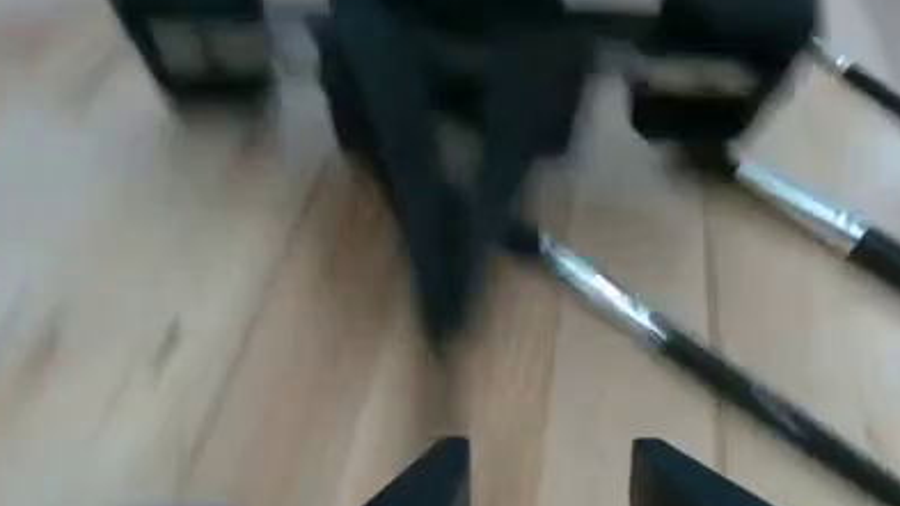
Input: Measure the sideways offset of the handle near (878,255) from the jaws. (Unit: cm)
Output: Right by 11.6 centimetres.
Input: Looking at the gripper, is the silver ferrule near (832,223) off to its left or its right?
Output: Right.
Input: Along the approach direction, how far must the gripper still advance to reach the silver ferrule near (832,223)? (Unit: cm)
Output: 14.9 centimetres.
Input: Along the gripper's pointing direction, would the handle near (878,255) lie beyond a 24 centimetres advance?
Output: No.
